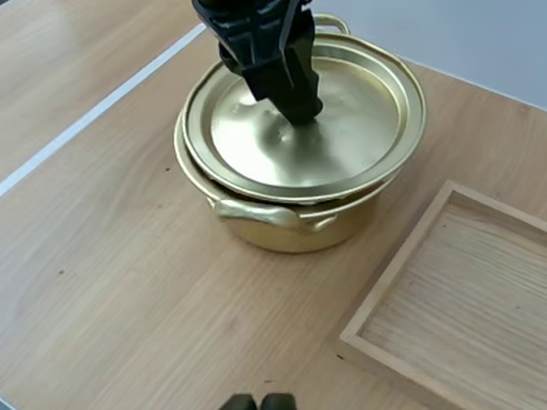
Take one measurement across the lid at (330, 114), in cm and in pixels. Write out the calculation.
True size: about 16.7 cm
Opposite edges: (192, 157), (419, 87)
Size in the image = sqrt((419 - 192)^2 + (157 - 87)^2) = 238 px
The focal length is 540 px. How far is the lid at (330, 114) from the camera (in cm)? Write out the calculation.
Depth = focal length * true size / size in the image = 540 * 16.7 / 238 = 37.9 cm
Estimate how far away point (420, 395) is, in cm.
33.1
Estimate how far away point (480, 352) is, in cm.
34.7
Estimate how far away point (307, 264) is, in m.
0.396
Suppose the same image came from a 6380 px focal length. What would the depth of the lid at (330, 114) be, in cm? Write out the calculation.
Depth = focal length * true size / size in the image = 6380 * 16.7 / 238 = 447.7 cm
